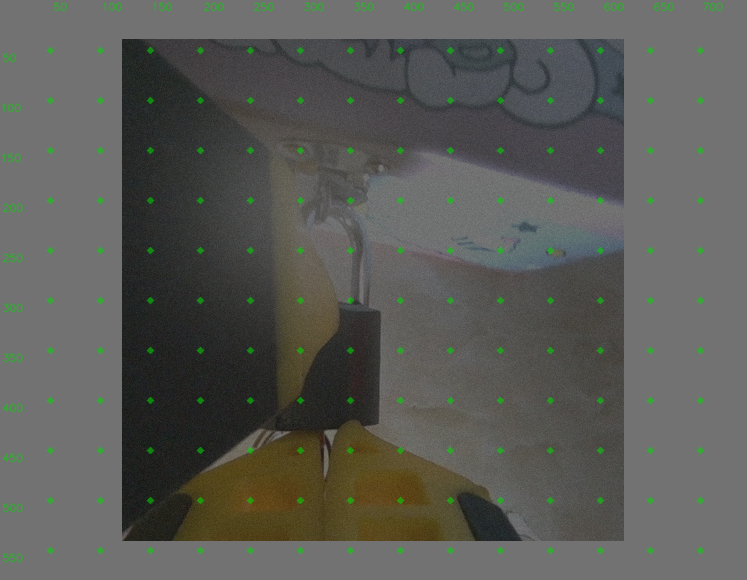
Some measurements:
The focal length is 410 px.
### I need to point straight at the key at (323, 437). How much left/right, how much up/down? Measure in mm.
right 1 mm / up 8 mm

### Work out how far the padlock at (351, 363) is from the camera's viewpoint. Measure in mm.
87 mm

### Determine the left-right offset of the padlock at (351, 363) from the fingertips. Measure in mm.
right 7 mm

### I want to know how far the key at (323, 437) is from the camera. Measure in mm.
86 mm

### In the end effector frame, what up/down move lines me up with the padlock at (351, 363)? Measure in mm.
up 21 mm

